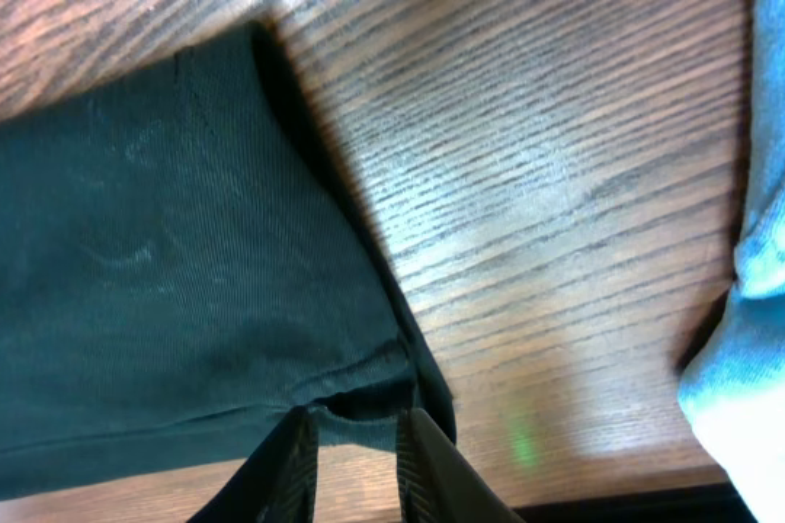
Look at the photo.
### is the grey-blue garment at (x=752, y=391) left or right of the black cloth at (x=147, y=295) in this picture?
Right.

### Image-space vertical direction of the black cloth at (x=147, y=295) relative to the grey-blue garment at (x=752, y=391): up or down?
Up.

